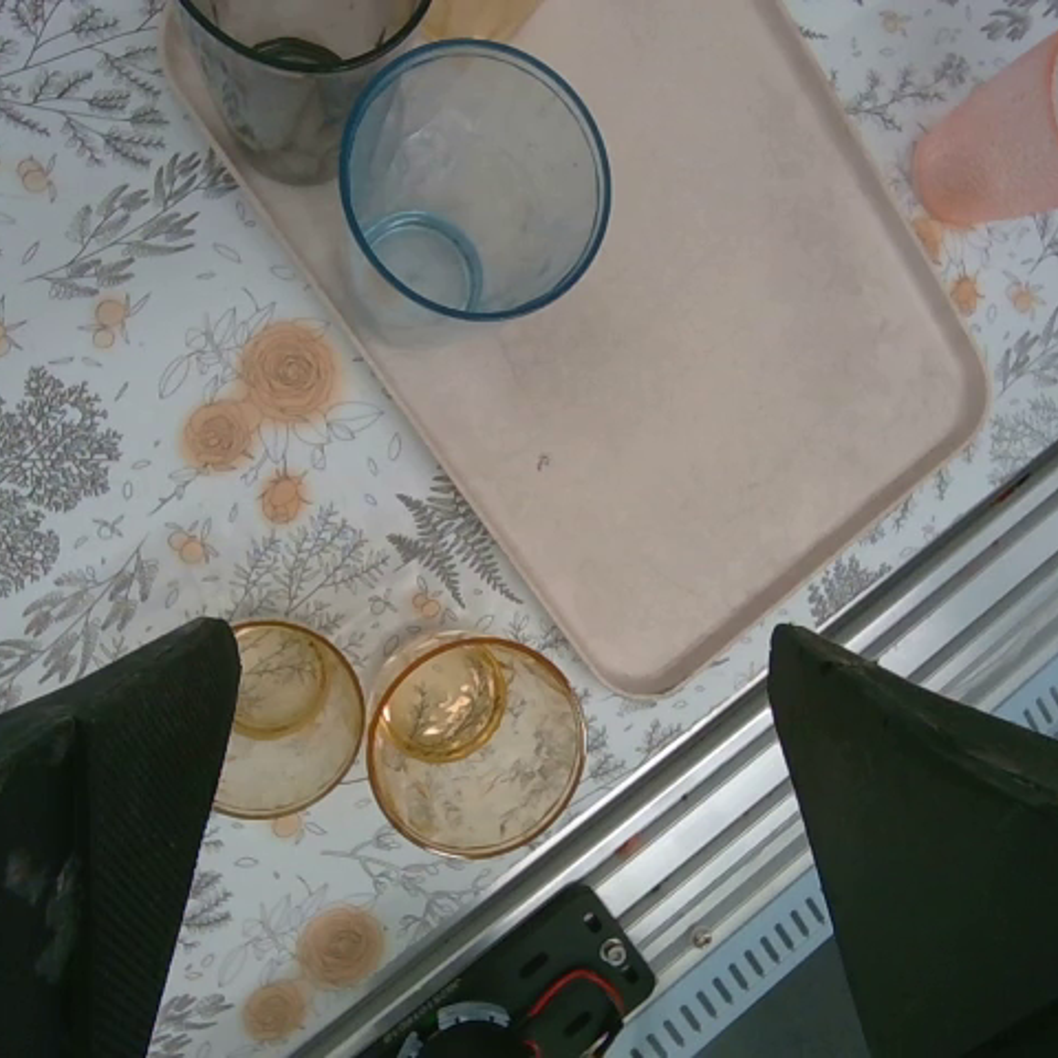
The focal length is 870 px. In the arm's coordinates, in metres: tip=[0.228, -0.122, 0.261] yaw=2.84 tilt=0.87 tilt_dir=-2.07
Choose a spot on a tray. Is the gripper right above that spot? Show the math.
Tray: pixel (765, 375)
Going straight down, the gripper lands at: (379, 559)
Gap right in the image: about 0.193 m
Gap up in the image: about 0.090 m
Image right, in the arm's axes = (cos(yaw), sin(yaw)) = (cos(2.84), sin(2.84)) = (-0.955, 0.297)
Image up, in the arm's axes = (-sin(yaw), cos(yaw)) = (-0.297, -0.955)
Move = gap right * image right + gap up * image up = 0.193 * (-0.955, 0.297) + 0.090 * (-0.297, -0.955) = (-0.211, -0.029) m
New position = tip + move = (0.228, -0.122) + (-0.211, -0.029) = (0.017, -0.151) m
Length of the move = sqrt((-0.211)^2 + (-0.029)^2) = 0.213 m
Lined up (within 0.02 m)? 0.213 >= 0.02, so no
